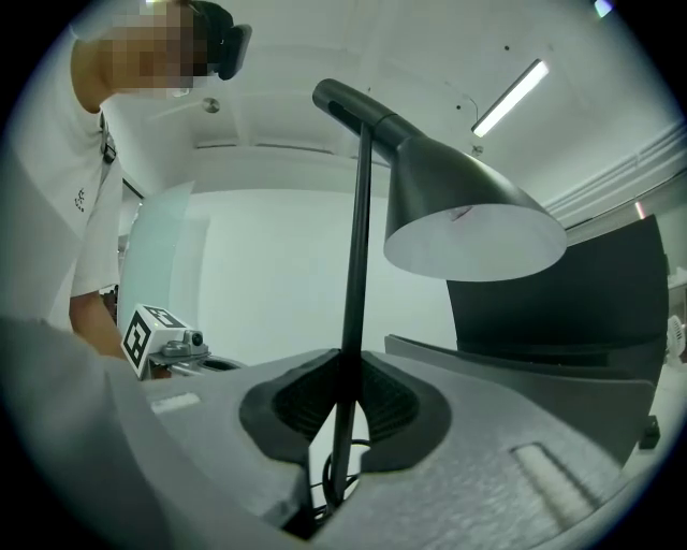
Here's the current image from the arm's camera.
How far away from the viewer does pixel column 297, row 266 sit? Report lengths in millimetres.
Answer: 1531 mm
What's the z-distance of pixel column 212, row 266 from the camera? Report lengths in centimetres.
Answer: 133.4 cm
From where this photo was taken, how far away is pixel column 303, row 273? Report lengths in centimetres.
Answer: 152.5 cm
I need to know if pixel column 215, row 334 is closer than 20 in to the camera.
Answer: no
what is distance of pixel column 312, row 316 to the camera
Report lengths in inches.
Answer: 56.6 in
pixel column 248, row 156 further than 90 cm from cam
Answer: yes
